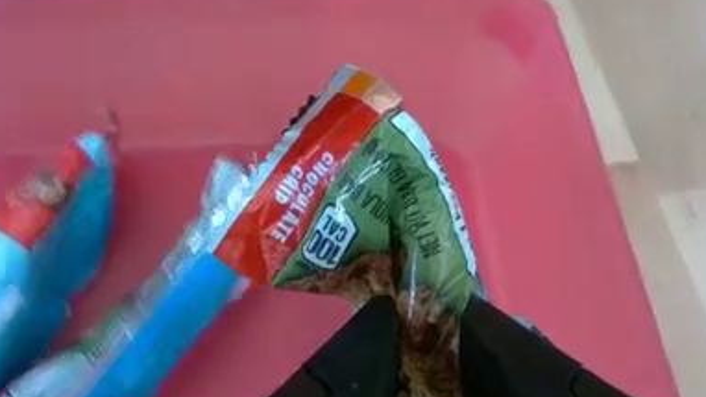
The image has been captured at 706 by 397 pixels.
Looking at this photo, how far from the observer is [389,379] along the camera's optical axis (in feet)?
0.25

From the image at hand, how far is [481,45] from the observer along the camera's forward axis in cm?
18.6

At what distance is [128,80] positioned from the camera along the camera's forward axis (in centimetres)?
18.6

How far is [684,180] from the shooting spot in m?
0.23

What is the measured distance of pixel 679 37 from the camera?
0.861ft

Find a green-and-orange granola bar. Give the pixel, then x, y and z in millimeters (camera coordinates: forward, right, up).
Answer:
[389,228], at (109, 7, -5)

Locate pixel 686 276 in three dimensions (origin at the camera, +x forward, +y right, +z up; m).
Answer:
(0.208, 0.119, -0.028)

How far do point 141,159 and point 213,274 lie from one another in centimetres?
6.4

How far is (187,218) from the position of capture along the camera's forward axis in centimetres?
19.6

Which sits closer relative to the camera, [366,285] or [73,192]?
[366,285]

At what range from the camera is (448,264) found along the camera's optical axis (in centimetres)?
10.3

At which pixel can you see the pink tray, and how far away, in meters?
(546,91), 0.170 meters

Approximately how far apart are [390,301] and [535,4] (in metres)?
0.11

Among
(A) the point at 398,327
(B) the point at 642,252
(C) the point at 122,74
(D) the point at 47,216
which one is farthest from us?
(B) the point at 642,252

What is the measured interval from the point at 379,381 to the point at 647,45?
242 mm

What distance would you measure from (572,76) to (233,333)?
120 millimetres

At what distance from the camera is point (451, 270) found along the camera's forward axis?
0.336 ft

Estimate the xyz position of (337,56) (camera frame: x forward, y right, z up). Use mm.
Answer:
(187, -5, 44)

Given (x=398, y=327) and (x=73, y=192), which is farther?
(x=73, y=192)
